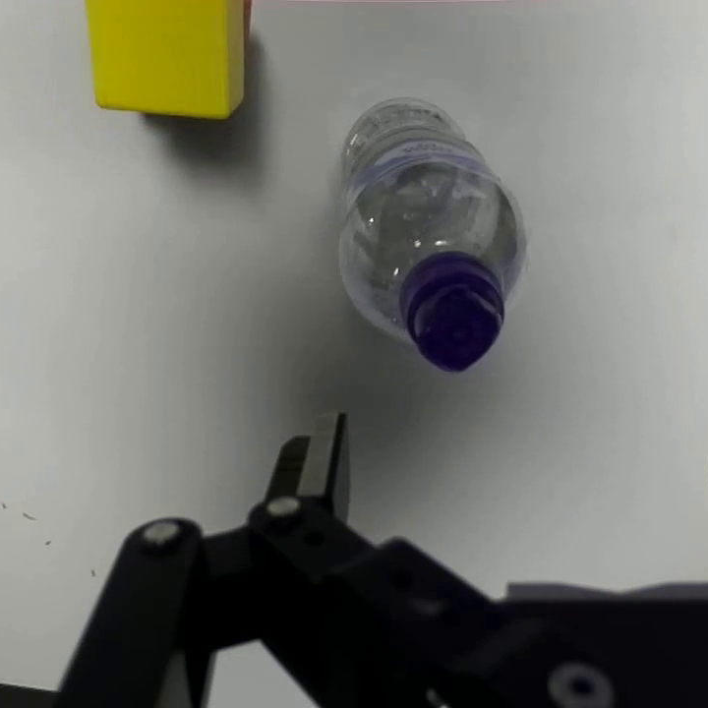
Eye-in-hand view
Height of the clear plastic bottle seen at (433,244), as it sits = 24.8 centimetres
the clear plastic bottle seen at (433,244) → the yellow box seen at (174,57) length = 11.9 centimetres
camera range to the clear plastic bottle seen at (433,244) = 23.0 centimetres
